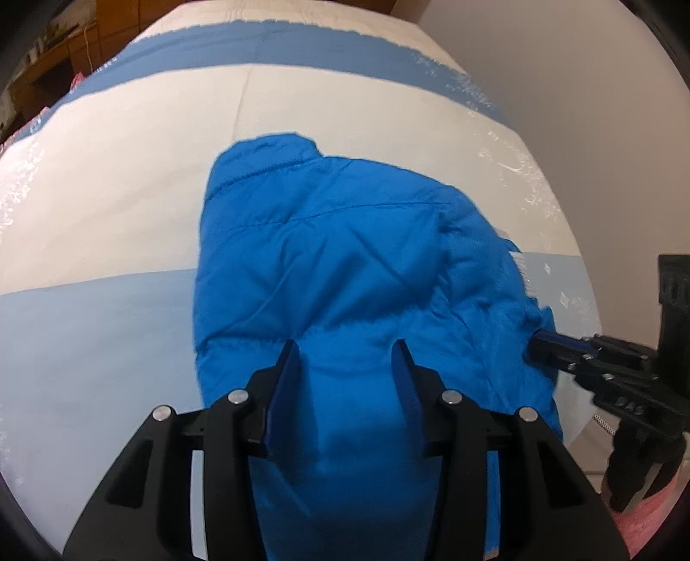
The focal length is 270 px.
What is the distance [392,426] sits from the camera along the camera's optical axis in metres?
0.104

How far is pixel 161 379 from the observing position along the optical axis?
0.483 ft

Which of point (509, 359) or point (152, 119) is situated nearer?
point (509, 359)

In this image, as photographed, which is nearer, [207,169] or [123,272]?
[123,272]

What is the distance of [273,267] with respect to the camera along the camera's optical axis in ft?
0.398

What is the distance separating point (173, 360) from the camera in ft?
0.510

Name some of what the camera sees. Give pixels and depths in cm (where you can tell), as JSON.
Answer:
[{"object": "white wall", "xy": [538, 64]}, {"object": "bright blue puffy jacket", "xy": [327, 268], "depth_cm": 12.4}]

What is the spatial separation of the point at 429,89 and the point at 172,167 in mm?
479

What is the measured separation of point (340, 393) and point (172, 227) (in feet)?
0.626

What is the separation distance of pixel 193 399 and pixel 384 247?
16.1 centimetres

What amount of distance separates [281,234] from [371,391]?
0.086 m

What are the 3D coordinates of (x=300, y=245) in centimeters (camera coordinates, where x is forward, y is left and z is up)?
(12.5, 2.2, 2.0)

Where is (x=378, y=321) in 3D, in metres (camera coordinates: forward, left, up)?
(0.131, -0.016, -0.018)

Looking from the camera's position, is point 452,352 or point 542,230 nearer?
point 452,352

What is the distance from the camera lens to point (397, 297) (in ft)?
0.426

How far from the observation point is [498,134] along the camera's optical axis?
0.433m

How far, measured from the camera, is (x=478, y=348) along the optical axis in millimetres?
129

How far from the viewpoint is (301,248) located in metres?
0.124
